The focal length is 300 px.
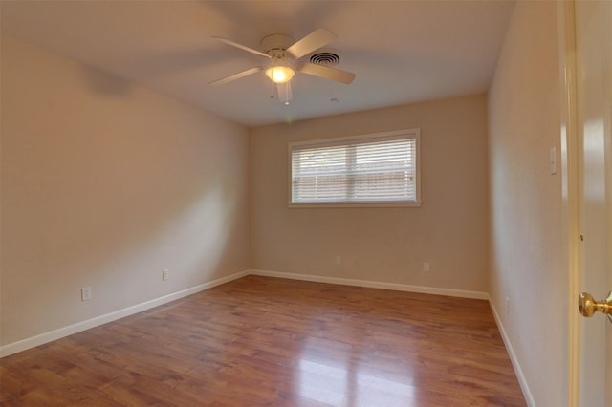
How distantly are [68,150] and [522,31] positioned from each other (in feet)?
11.8

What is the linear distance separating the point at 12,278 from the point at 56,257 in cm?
31

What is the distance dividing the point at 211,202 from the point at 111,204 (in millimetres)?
1408

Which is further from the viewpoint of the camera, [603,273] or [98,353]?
[98,353]

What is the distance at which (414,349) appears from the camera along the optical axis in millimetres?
2332

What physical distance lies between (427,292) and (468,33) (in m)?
2.91

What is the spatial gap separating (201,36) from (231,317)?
8.52 ft

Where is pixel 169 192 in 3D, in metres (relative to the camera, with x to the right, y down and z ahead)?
(-1.68, -0.14, 3.64)

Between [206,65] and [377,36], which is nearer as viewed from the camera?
[377,36]

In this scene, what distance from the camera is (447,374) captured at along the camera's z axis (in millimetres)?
1976

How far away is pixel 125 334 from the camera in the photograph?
265cm

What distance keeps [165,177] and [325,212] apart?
222cm

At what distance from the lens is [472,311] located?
10.3ft

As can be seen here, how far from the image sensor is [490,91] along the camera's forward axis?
3275mm

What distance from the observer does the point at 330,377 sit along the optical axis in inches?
77.1

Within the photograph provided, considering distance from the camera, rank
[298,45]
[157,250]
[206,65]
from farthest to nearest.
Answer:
[157,250], [206,65], [298,45]

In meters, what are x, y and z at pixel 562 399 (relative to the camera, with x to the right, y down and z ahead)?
(0.96, 0.73, 1.10)

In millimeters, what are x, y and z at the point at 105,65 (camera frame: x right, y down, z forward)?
(-1908, -1316, 2816)

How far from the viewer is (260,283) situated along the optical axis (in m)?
4.44

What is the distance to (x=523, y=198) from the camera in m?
1.79

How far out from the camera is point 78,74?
108 inches

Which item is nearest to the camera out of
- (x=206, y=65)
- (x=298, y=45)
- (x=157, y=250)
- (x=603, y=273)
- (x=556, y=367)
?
(x=603, y=273)

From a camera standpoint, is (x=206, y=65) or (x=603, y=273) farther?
(x=206, y=65)
